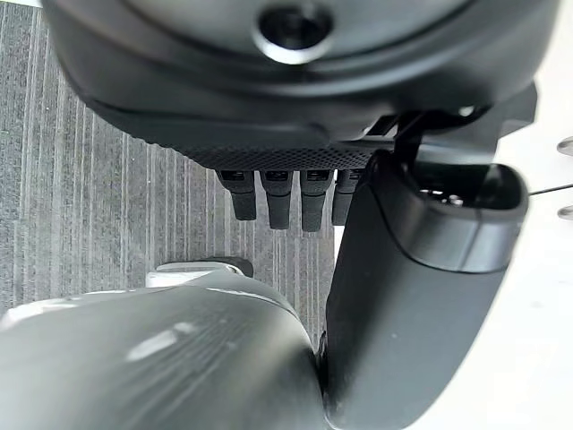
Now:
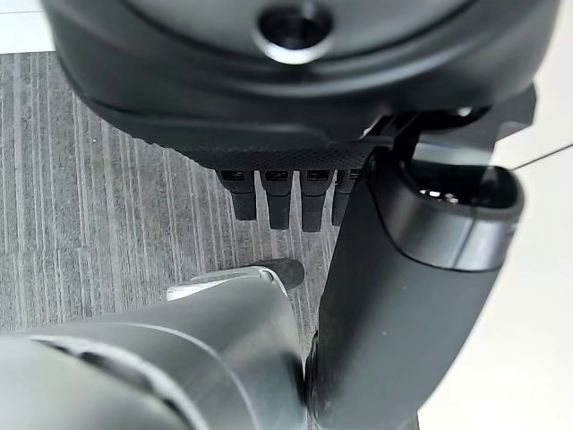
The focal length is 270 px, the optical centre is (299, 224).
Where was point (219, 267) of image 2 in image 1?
[169, 258]
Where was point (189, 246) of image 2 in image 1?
[139, 234]
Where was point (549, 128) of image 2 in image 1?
hidden
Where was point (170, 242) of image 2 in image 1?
[119, 227]
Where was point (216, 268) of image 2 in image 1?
[166, 259]
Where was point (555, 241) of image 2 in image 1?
hidden
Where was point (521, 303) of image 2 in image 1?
hidden
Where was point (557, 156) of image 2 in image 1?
hidden
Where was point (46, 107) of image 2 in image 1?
out of view
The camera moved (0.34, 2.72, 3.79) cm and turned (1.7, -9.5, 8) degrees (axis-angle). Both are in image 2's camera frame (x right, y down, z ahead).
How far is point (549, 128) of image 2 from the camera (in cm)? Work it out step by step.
Match in image 1: hidden, so can't triangulate
Depth: about 28.4 cm
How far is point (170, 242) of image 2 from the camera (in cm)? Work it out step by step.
Match in image 1: (119, 227)
Lens distortion: small
Corrected for the turn = (119, 227) rotated by (-1.7, 9.5, -8) degrees = (180, 254)
Shift in y = 254 - 242 = 12 px
Pixels from centre = 254 - 224 = 30 px
Depth = (focal length * move down - pixels from centre * move ahead) / shift = (270 * 2.72 - 30 * 3.79) / 12 = (734.4 - 113.7) / 12 = 620.7 / 12 = 51.7 cm
